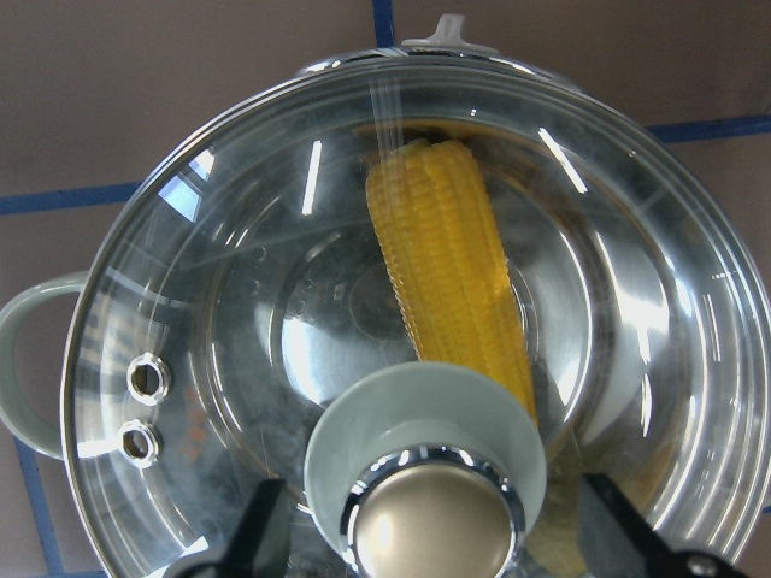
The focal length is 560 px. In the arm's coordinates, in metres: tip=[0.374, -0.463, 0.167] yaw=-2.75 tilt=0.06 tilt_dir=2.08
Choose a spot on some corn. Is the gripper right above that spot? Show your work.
Corn: at (427, 193)
Where the gripper would land: (430, 494)
Gap right in the image ≈ 0.004 m
Gap up in the image ≈ 0.086 m
Image right, in the arm's axes = (cos(yaw), sin(yaw)) = (cos(-2.75), sin(-2.75)) = (-0.924, -0.382)
Image up, in the arm's axes = (-sin(yaw), cos(yaw)) = (0.382, -0.924)
Move = gap right × image right + gap up × image up = 0.004 × (-0.924, -0.382) + 0.086 × (0.382, -0.924) = (0.029, -0.081) m
New position = tip + move = (0.374, -0.463) + (0.029, -0.081) = (0.403, -0.544) m
Length of the move = √(0.029² + (-0.081)²) = 0.086 m
Lined up (within 0.02 m)? 0.086 ≥ 0.02, so no
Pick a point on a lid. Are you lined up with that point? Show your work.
Lid: at (236, 306)
Where the gripper would land: (430, 494)
Gap right in the image ≈ -0.081 m
Gap up in the image ≈ 0.037 m
Image right, in the arm's axes = (cos(yaw), sin(yaw)) = (cos(-2.75), sin(-2.75)) = (-0.924, -0.382)
Image up, in the arm's axes = (-sin(yaw), cos(yaw)) = (0.382, -0.924)
Move = gap right × image right + gap up × image up = -0.081 × (-0.924, -0.382) + 0.037 × (0.382, -0.924) = (0.089, -0.003) m
New position = tip + move = (0.374, -0.463) + (0.089, -0.003) = (0.463, -0.466) m
Length of the move = √(0.089² + (-0.003)²) = 0.089 m
Lined up (within 0.02 m)? 0.089 ≥ 0.02, so no
